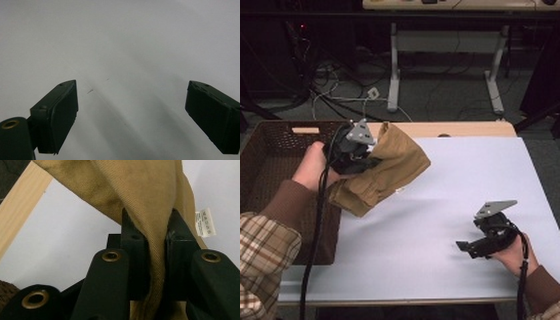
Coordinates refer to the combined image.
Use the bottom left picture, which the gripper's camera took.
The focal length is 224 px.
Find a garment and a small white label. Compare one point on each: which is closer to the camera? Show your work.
Garment: pixel (120, 168), depth ≈ 8.7 cm
Small white label: pixel (204, 222), depth ≈ 30.3 cm
Comparison: 8.7 < 30.3
Answer: garment
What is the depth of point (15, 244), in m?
0.363
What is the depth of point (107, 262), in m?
0.072
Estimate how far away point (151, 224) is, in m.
0.090
